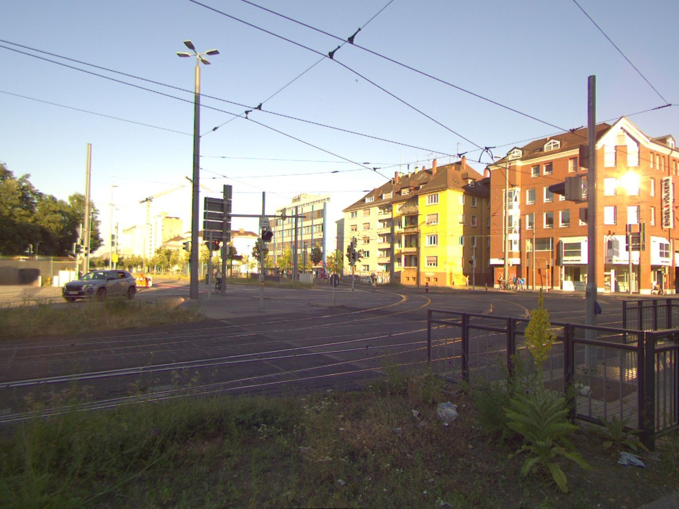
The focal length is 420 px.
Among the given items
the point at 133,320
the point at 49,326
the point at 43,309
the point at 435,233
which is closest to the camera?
the point at 49,326

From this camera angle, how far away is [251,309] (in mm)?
14710

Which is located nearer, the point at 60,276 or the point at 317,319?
the point at 317,319

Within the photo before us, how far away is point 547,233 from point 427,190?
20426 millimetres

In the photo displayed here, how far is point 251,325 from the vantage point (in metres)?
10.5

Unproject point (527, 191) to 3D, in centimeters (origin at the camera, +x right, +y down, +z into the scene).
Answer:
(2568, -834, 5811)

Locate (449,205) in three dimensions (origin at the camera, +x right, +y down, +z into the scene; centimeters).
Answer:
(1741, -751, 6698)

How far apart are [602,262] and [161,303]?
54.4 metres

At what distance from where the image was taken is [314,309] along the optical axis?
14.8 metres

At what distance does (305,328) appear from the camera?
10001 millimetres

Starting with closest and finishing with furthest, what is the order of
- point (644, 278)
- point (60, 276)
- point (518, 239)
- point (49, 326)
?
point (49, 326), point (60, 276), point (644, 278), point (518, 239)

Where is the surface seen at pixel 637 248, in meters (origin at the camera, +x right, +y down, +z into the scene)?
(34.43, -0.68, 49.36)

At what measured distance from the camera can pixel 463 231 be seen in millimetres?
68851

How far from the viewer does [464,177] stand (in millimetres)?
70606

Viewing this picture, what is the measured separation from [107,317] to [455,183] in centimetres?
6318

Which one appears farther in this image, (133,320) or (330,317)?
(330,317)

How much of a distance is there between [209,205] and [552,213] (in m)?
44.9

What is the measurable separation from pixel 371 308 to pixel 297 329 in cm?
641

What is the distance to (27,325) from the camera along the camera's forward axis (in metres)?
9.32

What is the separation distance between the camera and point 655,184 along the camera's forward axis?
51.2 meters

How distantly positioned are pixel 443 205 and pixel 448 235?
469cm

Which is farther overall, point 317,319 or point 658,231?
point 658,231

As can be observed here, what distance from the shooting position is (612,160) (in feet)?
164
